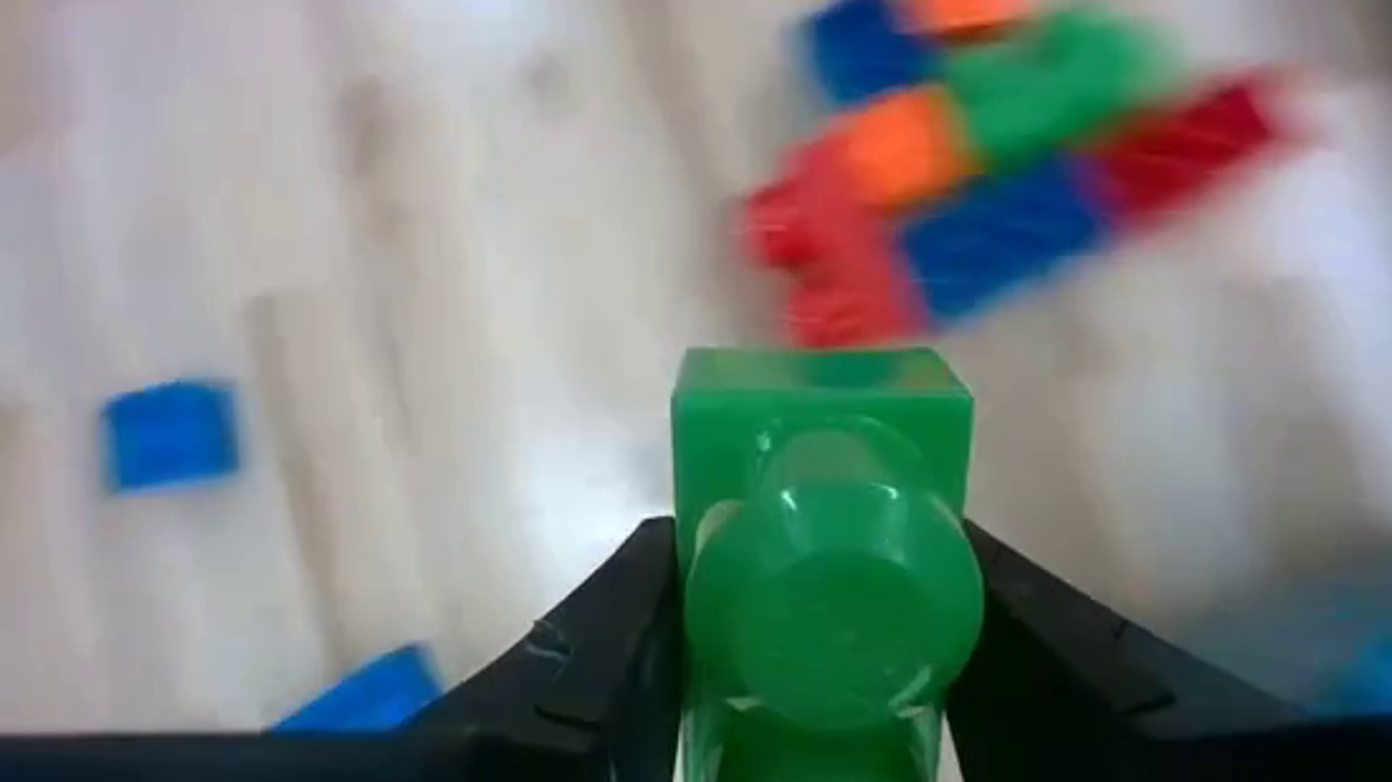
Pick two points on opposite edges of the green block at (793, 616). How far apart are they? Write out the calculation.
Real size ~ 2.7 cm
Edge pixels: (685, 620), (983, 611)
Size in pixels = sqrt((983 - 685)**2 + (620 - 611)**2) = 298 px
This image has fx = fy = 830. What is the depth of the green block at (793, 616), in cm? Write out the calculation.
Distance = focal length * real size / size in pixels = 830 * 2.7 / 298 = 7.5 cm
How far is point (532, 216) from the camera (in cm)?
28.1
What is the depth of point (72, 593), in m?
0.282
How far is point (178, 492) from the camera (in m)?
0.282
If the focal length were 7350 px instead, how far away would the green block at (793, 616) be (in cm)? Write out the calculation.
Distance = focal length * real size / size in pixels = 7350 * 2.7 / 298 = 66.6 cm
